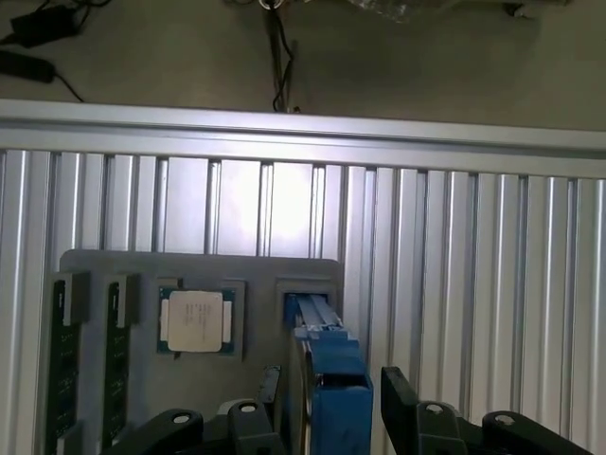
How far is the small square silver chip at pixel (196, 319) from me, looking through this camera in inches? No need to be exact. Number only.

10

From where this photo was taken, how far away is the slatted aluminium table at pixel (473, 284) in inches? No need to be exact. Number only.

11

Quick one: depth of pixel (200, 409) in inches? No need to be exact. Number only.

10

For this photo, is pixel (34, 49) or pixel (524, 409) closer to the camera?

pixel (524, 409)

Can you tell how far pixel (144, 72) is from the camera in inches? No need to be exact. Number only.

44

The slatted aluminium table at pixel (473, 284) to pixel (200, 409), how far in inches? No need to be exact. Number only.

9

